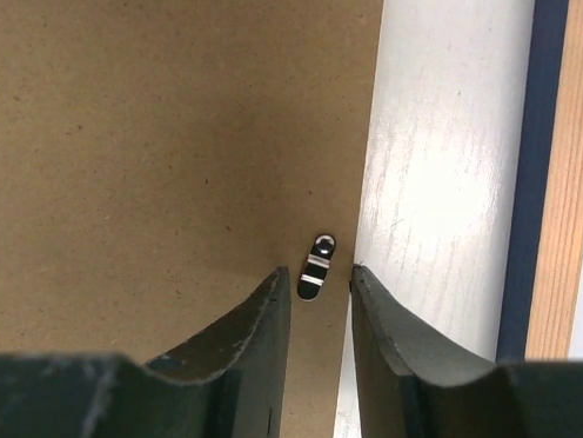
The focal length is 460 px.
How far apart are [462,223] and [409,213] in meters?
0.02

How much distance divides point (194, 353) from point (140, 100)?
0.310 feet

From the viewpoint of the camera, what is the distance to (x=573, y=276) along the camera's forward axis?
14.7 centimetres

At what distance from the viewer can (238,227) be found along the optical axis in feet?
0.51

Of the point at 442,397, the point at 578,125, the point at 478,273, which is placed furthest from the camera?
the point at 478,273

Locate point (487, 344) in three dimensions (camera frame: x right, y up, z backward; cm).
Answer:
(7.2, -4.6, -16.4)

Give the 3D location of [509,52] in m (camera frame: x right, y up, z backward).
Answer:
(0.072, 0.055, -0.145)

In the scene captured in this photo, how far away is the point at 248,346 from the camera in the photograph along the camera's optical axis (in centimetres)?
8.4

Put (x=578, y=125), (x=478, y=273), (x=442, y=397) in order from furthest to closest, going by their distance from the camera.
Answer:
(x=478, y=273), (x=578, y=125), (x=442, y=397)

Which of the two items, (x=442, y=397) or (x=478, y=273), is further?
(x=478, y=273)

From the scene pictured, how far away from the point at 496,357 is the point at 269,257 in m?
0.09

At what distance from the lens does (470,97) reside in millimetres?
148

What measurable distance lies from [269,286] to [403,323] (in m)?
0.04

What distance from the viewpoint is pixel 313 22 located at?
0.14 metres

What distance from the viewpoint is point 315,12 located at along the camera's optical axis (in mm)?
142

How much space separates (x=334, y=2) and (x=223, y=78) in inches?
1.64

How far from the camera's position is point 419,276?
0.523ft

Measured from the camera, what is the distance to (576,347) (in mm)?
164

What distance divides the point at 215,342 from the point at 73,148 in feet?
0.31

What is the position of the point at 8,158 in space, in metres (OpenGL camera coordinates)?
(-0.089, 0.019, -0.149)

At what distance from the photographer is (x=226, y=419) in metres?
0.05

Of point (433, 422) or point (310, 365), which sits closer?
point (433, 422)

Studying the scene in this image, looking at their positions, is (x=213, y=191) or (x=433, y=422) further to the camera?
(x=213, y=191)
